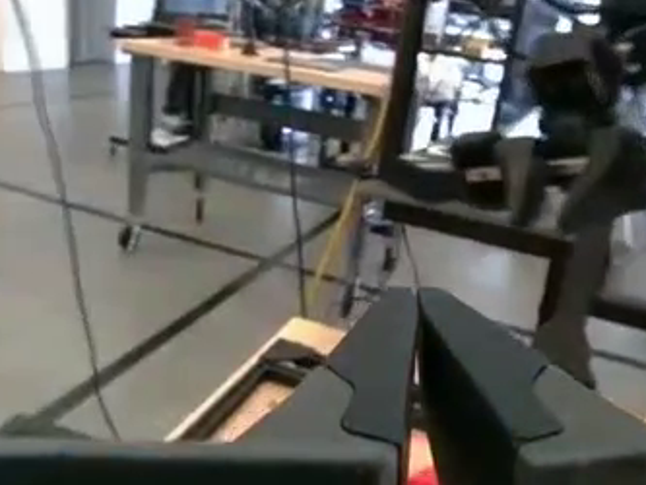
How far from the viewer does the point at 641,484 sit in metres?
0.04

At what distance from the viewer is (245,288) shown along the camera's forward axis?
301.4 cm

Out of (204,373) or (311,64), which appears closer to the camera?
(204,373)

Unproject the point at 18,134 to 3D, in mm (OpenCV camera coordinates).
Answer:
(-2251, -803, 4751)

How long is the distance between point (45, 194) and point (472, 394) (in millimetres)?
4089

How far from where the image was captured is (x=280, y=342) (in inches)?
37.70

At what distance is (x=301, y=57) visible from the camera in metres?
3.31

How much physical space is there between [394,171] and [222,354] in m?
1.56

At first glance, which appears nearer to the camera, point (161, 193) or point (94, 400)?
point (94, 400)

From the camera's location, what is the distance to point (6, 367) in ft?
7.35

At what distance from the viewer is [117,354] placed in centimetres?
240.0

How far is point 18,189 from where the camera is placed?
3.82 metres

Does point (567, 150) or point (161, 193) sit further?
point (161, 193)

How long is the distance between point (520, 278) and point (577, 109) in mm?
3155

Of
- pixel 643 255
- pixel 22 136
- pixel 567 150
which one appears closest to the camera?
pixel 567 150

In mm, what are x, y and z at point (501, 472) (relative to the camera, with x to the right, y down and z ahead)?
(19, 24, 66)

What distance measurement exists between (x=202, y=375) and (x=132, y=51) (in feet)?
5.30

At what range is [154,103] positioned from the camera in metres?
3.47

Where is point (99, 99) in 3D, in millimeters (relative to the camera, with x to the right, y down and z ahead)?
(-1902, -1226, 5439)

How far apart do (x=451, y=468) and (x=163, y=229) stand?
354.5 cm

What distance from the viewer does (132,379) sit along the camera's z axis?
2.28 metres

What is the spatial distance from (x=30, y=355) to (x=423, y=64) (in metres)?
1.89

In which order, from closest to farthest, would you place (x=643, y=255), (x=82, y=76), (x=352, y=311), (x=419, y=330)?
1. (x=419, y=330)
2. (x=643, y=255)
3. (x=352, y=311)
4. (x=82, y=76)
